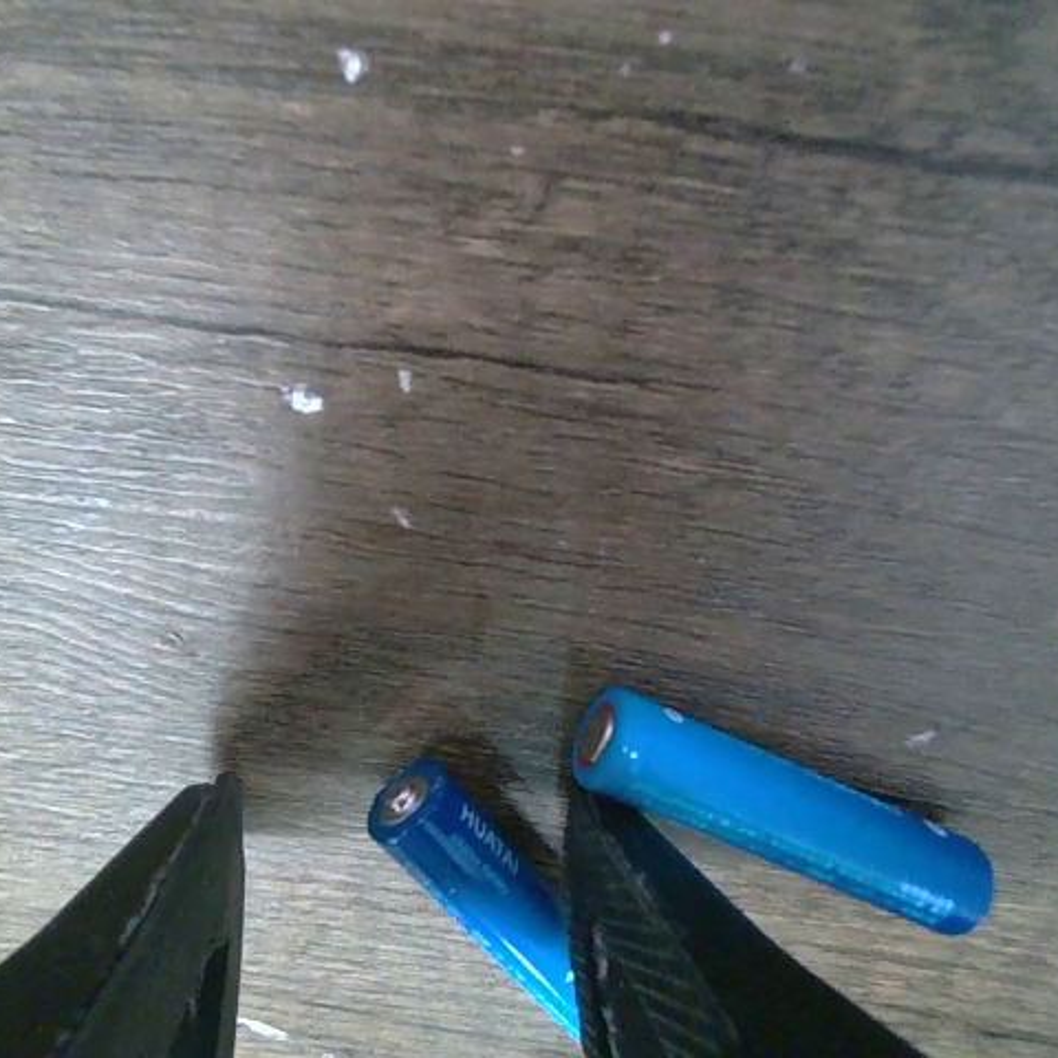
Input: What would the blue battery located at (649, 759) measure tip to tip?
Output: approx. 1.7in
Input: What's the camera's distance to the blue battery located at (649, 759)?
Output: approx. 3.2in
